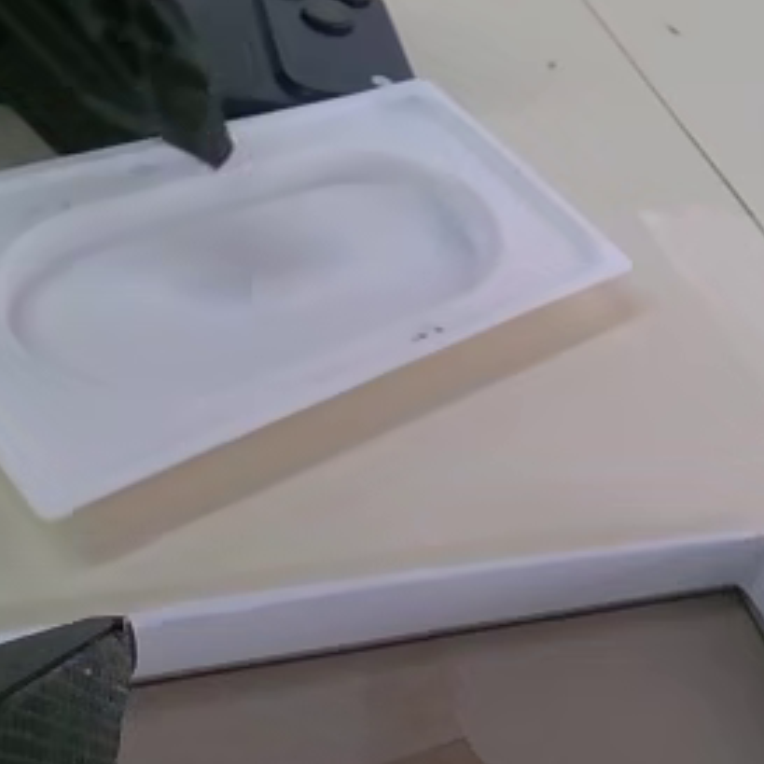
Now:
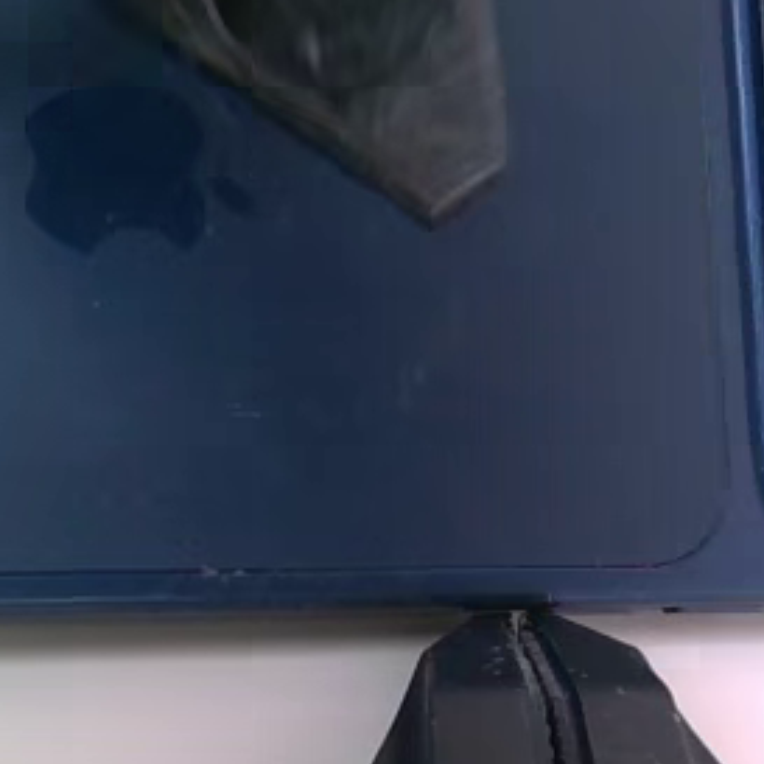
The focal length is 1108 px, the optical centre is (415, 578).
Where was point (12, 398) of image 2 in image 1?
out of view
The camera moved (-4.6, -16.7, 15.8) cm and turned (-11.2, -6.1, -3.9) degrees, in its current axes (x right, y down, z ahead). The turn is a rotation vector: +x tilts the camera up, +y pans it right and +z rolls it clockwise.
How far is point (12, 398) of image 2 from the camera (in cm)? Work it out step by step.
In image 1: out of view, so can't triangulate
Estimated depth ≈ 8.6 cm
